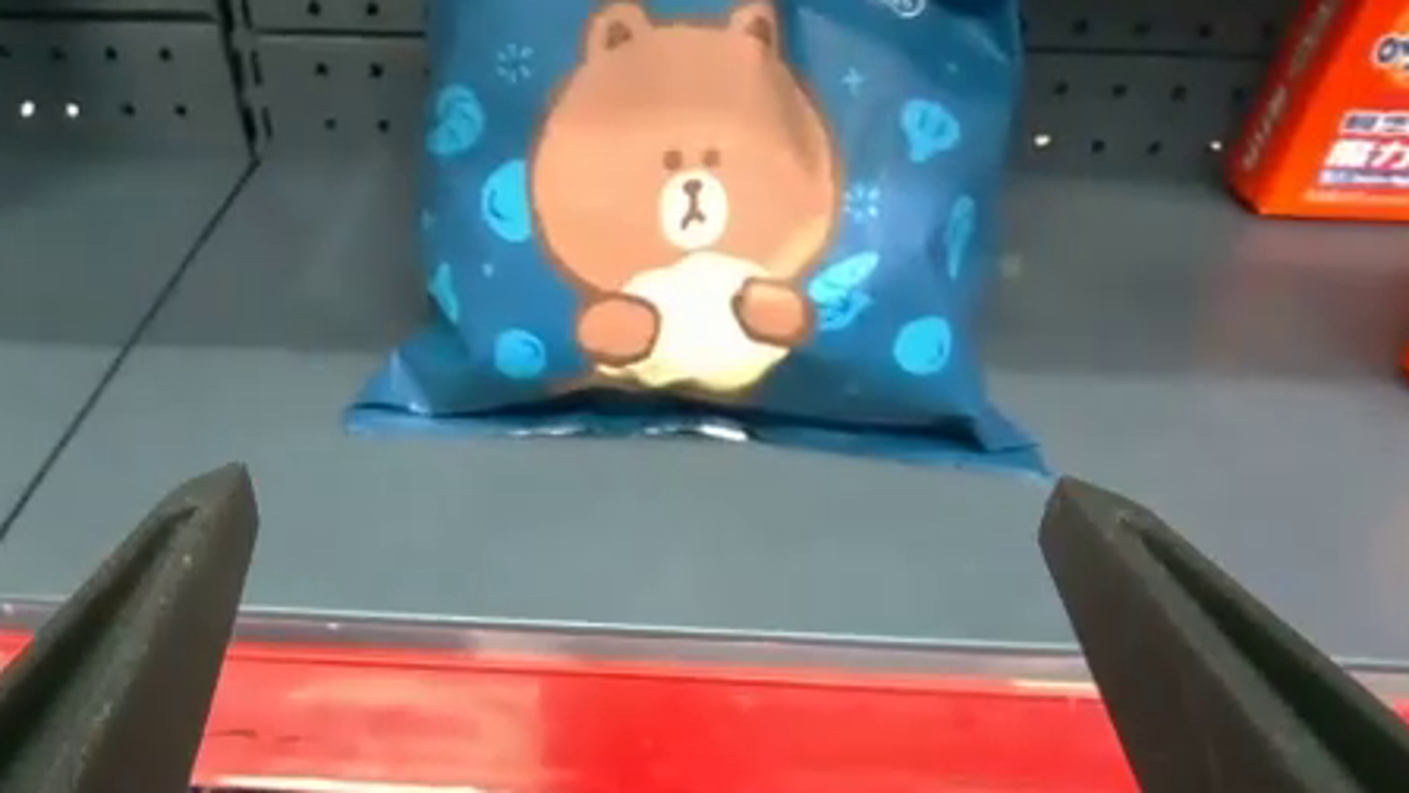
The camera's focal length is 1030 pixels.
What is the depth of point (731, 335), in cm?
28.7
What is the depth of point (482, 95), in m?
0.271
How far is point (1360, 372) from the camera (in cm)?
35.4
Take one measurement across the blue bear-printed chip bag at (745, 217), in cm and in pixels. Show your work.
Real size ≈ 16.7 cm
Edge pixels: (423, 217), (992, 217)
Size in pixels = 992 − 423 = 569 px
